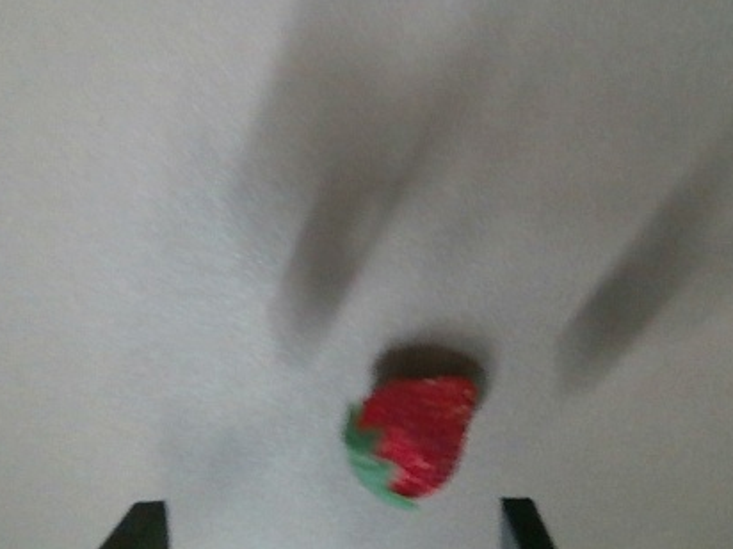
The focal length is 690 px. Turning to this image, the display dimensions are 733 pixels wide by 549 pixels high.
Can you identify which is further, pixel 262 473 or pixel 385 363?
pixel 262 473

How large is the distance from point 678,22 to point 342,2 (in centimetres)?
6.7

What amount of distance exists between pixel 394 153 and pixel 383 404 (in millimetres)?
62

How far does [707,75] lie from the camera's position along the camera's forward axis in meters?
0.14

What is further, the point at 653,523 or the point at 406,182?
the point at 653,523

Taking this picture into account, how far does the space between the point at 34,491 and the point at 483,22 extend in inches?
8.14

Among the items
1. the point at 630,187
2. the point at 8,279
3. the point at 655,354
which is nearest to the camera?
the point at 630,187

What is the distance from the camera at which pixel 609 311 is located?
167mm

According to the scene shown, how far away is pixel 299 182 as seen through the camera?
16.3cm

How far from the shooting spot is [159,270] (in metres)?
0.18

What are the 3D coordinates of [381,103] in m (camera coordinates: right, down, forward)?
(0.003, -0.037, 0.151)

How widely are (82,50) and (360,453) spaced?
116 millimetres

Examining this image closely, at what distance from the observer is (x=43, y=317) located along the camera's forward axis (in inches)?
7.71

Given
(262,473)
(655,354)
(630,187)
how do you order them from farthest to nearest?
(262,473)
(655,354)
(630,187)

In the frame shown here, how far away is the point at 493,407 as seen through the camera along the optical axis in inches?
7.29

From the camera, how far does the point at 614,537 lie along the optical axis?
202 mm

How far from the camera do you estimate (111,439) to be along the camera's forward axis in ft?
0.70

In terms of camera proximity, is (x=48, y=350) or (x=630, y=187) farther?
(x=48, y=350)

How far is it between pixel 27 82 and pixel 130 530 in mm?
105

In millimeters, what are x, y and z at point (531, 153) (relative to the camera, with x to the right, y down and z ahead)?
(36, -27, 151)

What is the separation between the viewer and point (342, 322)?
0.18 m

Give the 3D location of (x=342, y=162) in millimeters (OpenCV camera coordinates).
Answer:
(-5, -26, 160)

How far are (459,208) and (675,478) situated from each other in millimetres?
101
